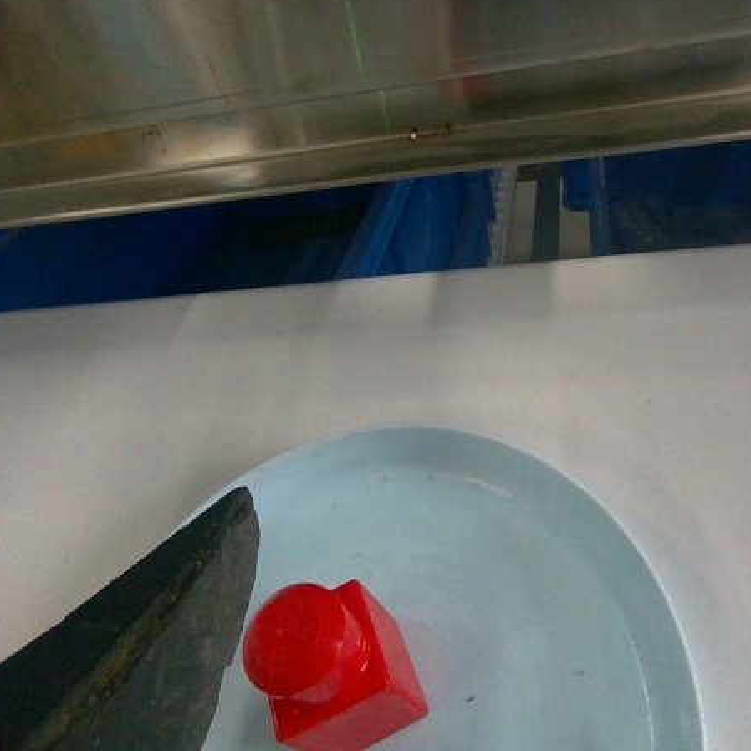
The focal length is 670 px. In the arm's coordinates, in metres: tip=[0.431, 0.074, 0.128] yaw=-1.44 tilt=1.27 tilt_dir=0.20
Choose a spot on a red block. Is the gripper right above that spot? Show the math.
Red block: pixel (326, 658)
Spot straight below the gripper: (591, 719)
Error right in the image ≈ -0.056 m
Error up in the image ≈ 0.001 m
Image right, in the arm's axes = (cos(yaw), sin(yaw)) = (cos(-1.44), sin(-1.44)) = (0.130, -0.991)
Image up, in the arm's axes = (-sin(yaw), cos(yaw)) = (0.991, 0.130)
Move = error right · image right + error up · image up = -0.056 · (0.130, -0.991) + 0.001 · (0.991, 0.130) = (-0.006, 0.056) m
Goal = tip + move = (0.431, 0.074) + (-0.006, 0.056) = (0.425, 0.130) m
Distance to move = √((-0.006)² + 0.056²) = 0.056 m
Lined up (within 0.02 m)? 0.056 ≥ 0.02, so no
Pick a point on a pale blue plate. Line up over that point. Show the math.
Pale blue plate: pixel (536, 618)
Spot straight below the gripper: (591, 719)
Error right in the image ≈ -0.014 m
Error up in the image ≈ 0.030 m
Image right, in the arm's axes = (cos(yaw), sin(yaw)) = (cos(-1.44), sin(-1.44)) = (0.130, -0.991)
Image up, in the arm's axes = (-sin(yaw), cos(yaw)) = (0.991, 0.130)
Move = error right · image right + error up · image up = -0.014 · (0.130, -0.991) + 0.030 · (0.991, 0.130) = (0.028, 0.018) m
Goal = tip + move = (0.431, 0.074) + (0.028, 0.018) = (0.459, 0.092) m
Distance to move = √(0.028² + 0.018²) = 0.033 m
Lined up before the move (within 0.02 m)? 0.033 ≥ 0.02, so no
